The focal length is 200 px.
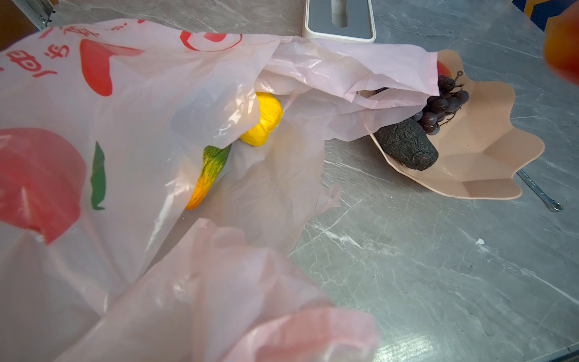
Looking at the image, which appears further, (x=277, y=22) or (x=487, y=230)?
(x=277, y=22)

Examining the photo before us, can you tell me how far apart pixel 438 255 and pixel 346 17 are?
0.392 meters

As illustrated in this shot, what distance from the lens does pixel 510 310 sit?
25.1 cm

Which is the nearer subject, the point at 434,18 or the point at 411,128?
the point at 411,128

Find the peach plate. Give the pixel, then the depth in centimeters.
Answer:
(488, 150), 31.1 centimeters

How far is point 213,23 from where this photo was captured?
0.419 metres

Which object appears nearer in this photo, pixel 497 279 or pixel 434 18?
pixel 497 279

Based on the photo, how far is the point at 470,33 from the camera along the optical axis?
47.9cm

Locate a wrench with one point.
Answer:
(538,194)

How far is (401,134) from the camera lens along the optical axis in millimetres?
271

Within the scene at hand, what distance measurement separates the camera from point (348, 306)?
0.781ft

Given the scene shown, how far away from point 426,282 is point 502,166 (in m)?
0.192

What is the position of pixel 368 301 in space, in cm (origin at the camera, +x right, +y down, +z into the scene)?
(10.0, 13.8, 24.2)

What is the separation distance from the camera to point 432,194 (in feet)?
0.999

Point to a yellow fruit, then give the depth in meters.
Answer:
[266, 122], 0.249 meters

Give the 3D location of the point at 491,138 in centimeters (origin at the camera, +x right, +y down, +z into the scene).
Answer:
(32.2, -5.8, 31.5)

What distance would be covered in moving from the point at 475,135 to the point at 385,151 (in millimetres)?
170

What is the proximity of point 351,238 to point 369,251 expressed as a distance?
26 millimetres

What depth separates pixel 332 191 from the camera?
291mm

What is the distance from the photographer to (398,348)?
227 mm
